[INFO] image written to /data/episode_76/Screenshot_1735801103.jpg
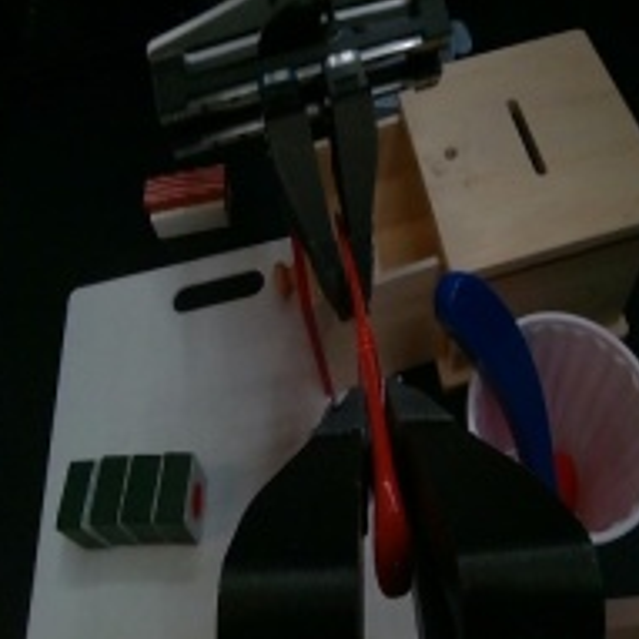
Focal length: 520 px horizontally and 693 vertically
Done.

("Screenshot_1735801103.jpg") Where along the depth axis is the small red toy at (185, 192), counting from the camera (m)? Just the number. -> 0.485
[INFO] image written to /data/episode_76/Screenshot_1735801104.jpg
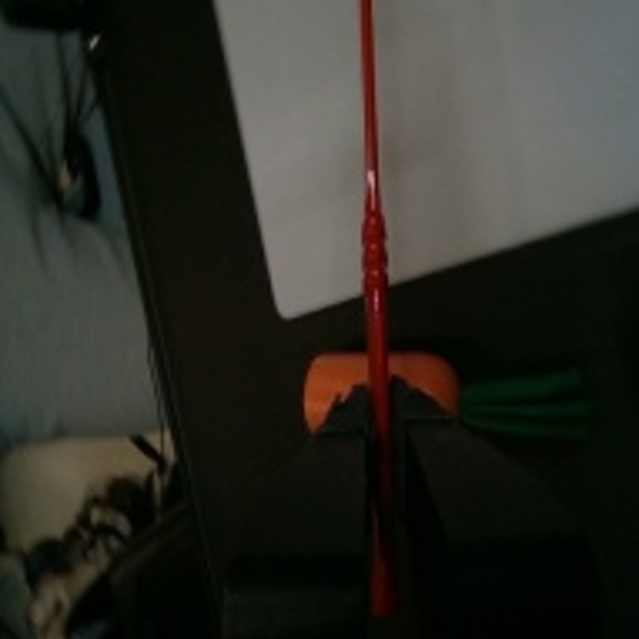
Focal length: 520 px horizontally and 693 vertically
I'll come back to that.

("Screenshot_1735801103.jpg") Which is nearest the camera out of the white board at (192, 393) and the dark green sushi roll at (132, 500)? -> dark green sushi roll
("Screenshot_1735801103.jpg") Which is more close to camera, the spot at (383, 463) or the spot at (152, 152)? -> spot at (383, 463)
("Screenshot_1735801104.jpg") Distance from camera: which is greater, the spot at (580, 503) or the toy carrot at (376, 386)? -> spot at (580, 503)
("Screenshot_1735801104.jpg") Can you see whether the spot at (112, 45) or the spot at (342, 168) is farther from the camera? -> spot at (112, 45)
